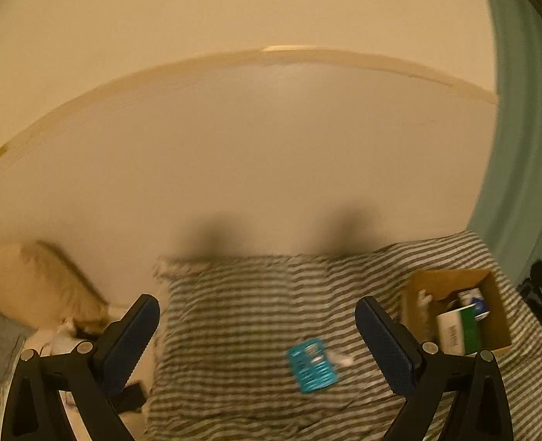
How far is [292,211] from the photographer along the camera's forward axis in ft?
1.548

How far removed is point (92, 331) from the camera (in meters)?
0.456

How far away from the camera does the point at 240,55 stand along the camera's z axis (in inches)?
11.82

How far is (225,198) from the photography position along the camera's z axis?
1.453 feet

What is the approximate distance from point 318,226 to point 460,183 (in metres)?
0.397

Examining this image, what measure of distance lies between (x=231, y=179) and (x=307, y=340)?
1.066 feet

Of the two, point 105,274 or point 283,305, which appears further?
point 105,274

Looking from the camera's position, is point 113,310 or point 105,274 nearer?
point 105,274

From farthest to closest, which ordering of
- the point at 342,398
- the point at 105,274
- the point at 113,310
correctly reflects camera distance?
the point at 113,310
the point at 105,274
the point at 342,398

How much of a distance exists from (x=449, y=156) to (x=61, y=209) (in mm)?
908

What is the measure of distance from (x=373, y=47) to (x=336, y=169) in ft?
0.787

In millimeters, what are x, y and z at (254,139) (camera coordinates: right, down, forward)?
(-27, -135, 384)

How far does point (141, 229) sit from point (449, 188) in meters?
0.726

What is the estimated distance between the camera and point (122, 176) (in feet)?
1.284

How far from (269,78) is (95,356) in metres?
0.384

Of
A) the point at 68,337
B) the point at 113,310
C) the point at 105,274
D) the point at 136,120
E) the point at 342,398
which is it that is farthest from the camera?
the point at 113,310

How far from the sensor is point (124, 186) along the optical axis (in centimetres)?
40.4

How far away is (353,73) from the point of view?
1.062 ft

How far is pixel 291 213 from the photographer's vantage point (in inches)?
18.66

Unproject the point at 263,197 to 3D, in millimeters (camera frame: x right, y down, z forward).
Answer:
(-14, -42, 450)

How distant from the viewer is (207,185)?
1.393ft

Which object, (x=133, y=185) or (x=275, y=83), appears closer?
(x=275, y=83)

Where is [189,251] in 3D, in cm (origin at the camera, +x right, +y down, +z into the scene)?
(-18.0, 6.8, 50.9)
